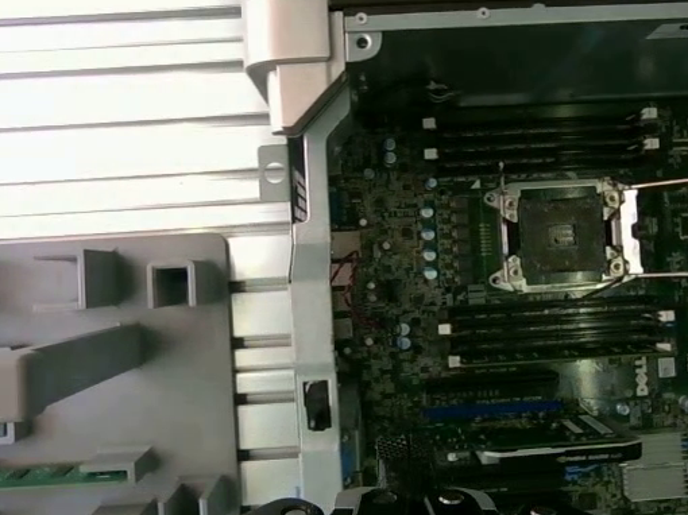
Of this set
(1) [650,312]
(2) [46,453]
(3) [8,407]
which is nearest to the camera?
(3) [8,407]

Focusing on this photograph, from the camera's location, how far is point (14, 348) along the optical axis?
1.249 ft

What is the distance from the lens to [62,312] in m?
0.385

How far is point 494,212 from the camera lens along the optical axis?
14.09 inches

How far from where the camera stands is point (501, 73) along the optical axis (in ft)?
0.967

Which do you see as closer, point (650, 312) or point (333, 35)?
point (333, 35)

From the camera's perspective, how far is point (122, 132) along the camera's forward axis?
391 millimetres

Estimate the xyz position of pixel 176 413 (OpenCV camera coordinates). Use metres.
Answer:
(-0.117, 0.109, 0.381)

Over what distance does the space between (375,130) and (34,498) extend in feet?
1.139

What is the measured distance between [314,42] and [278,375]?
0.242 metres

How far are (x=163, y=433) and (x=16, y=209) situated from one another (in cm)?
19.1

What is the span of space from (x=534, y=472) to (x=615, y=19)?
28.1 cm

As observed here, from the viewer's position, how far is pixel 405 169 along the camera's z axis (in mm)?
360

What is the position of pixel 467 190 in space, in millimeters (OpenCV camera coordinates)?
(84, -45, 359)

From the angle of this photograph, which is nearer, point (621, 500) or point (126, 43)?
point (621, 500)

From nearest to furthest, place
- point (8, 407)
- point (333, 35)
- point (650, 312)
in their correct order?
point (333, 35), point (8, 407), point (650, 312)

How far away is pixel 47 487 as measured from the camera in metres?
0.383

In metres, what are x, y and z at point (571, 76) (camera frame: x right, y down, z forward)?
(0.132, -0.106, 0.301)

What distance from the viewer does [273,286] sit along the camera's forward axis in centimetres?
38.5

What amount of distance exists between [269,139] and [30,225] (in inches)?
7.15

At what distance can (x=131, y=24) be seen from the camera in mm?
392

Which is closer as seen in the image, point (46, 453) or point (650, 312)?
point (650, 312)

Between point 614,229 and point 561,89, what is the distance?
0.100 meters
